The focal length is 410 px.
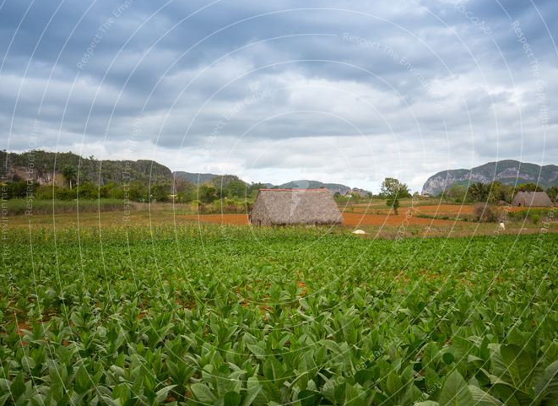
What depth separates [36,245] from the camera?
76.1 feet

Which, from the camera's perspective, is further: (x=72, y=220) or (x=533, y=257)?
(x=72, y=220)

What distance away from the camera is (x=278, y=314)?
7.25 m

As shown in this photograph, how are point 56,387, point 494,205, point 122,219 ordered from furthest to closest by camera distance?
point 494,205 > point 122,219 > point 56,387

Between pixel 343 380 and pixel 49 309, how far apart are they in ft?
24.8

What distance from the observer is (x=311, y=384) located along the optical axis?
3401 millimetres

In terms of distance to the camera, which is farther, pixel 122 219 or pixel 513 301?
pixel 122 219

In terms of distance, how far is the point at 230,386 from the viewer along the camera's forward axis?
3467mm

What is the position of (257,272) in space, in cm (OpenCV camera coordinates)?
(-62, 207, 1229)

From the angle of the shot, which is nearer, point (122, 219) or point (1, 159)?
point (1, 159)

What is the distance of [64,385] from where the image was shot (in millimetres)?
3858

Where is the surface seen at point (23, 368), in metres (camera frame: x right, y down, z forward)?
(-2.75, 1.79, 4.54)

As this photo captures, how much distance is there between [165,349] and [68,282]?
7.35 m

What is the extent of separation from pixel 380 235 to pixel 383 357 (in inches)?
1015

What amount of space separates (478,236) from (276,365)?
2744 cm

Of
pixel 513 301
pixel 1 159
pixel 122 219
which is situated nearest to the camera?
pixel 513 301

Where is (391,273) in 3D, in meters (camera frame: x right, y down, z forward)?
(3.48, 2.17, 12.56)

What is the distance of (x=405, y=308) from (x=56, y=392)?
5.64m

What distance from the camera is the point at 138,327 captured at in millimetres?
6413

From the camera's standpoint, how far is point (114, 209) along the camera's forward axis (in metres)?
35.2

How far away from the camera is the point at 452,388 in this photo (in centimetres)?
271

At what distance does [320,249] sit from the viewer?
19.4 metres

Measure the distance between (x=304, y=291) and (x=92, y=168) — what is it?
11.2 m
